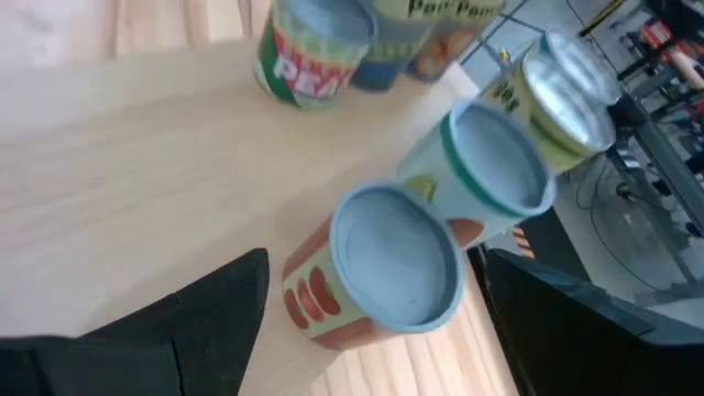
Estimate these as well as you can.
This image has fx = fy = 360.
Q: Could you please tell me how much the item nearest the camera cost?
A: Sorry, the photo can't show its price.
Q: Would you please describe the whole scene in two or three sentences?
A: Several cylindrical, can-like items with printed labels stand on a pale wooden surface, some grouped near the top and others toward the right. Two dark gripper fingers reach in from the bottom corners, on either side of the nearest item. A tiled floor and some dark equipment can be seen in the background on the right.
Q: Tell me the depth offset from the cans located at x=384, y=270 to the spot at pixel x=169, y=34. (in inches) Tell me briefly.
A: By about 10.0 inches.
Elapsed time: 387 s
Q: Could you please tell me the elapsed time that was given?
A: 387 s
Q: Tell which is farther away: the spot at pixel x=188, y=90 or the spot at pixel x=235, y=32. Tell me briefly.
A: Looks like the spot at pixel x=235, y=32.
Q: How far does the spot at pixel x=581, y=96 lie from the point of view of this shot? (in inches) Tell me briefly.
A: It's roughly 8.4 inches from the lens.
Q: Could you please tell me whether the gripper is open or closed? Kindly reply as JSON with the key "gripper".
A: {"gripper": "open"}
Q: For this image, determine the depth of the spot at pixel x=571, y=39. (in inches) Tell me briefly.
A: It's roughly 10.2 inches from the lens.
